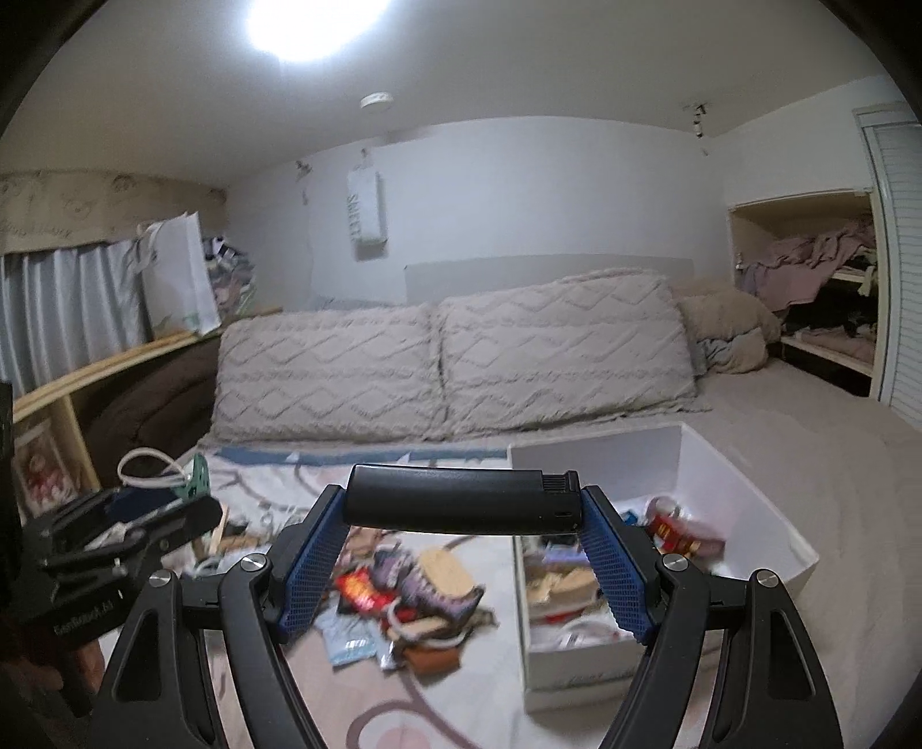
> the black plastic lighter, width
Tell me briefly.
About 2.1 centimeters, judging by the image.
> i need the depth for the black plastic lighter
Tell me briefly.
Estimated at 10.7 centimeters.
